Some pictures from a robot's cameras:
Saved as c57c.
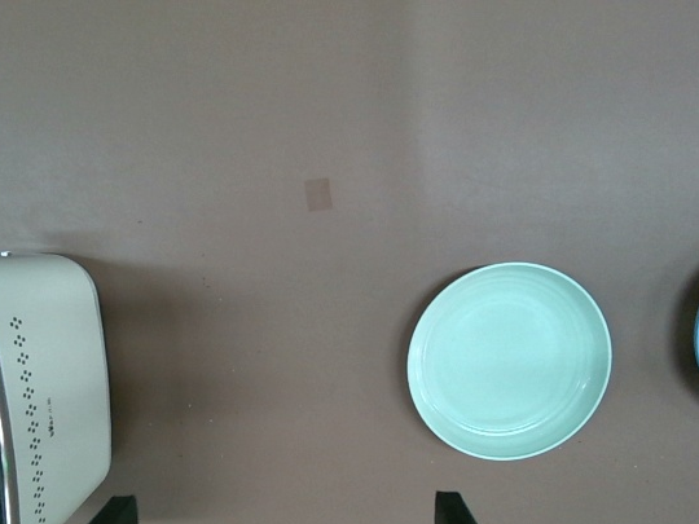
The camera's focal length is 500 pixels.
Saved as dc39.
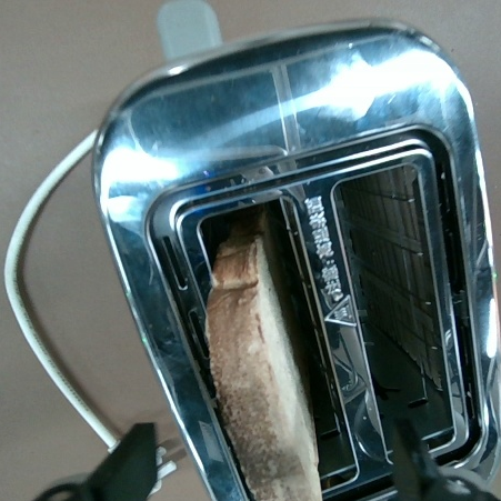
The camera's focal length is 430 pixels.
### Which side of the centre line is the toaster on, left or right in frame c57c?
left

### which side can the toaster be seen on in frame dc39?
right

